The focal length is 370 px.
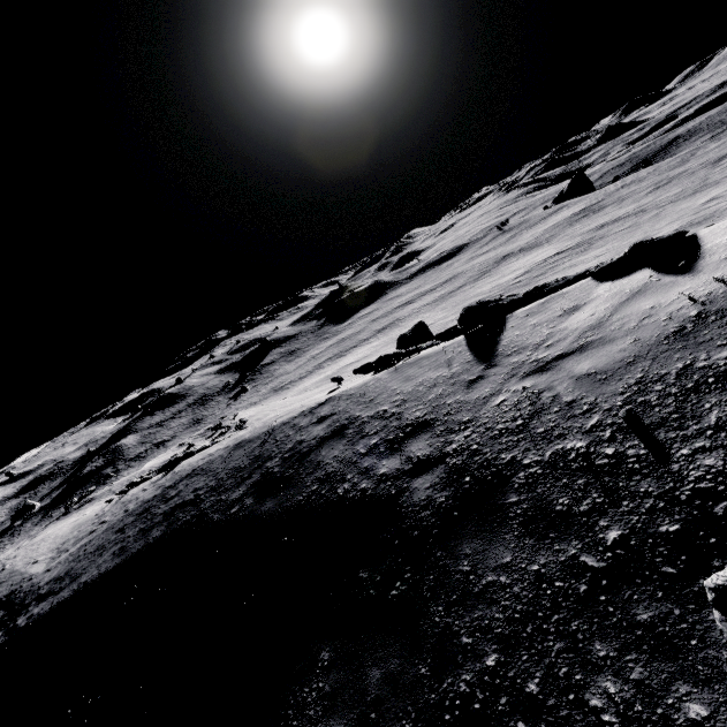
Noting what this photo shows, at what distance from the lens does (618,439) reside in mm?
3552

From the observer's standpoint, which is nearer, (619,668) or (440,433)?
(619,668)

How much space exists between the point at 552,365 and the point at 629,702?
153 inches

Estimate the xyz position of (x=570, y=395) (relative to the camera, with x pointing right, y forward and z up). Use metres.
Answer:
(2.48, 4.42, -0.39)

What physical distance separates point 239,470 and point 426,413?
556 cm

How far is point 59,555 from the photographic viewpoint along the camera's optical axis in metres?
14.7

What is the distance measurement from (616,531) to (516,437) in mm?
1609

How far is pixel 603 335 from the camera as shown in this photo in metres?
5.10

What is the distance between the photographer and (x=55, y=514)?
7334cm

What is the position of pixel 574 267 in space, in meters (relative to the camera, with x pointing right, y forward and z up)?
(22.56, 39.49, 10.20)

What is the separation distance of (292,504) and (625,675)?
518 cm

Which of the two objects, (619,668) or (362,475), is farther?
(362,475)

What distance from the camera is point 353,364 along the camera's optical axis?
5000 cm

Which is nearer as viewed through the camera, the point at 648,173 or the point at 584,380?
the point at 584,380

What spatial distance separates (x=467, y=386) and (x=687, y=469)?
11.9ft

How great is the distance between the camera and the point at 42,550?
16.9 meters

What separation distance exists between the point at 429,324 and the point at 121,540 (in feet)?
145

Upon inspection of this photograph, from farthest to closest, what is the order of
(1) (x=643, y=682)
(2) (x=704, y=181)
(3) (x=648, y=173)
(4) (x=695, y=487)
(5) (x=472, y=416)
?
1. (3) (x=648, y=173)
2. (2) (x=704, y=181)
3. (5) (x=472, y=416)
4. (4) (x=695, y=487)
5. (1) (x=643, y=682)

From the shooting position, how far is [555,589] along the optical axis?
289cm

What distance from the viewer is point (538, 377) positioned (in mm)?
5303

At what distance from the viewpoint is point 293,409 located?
12.1 m

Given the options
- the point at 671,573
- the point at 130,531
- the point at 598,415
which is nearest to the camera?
the point at 671,573

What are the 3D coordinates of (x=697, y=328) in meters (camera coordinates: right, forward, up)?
(3.59, 3.98, 0.37)
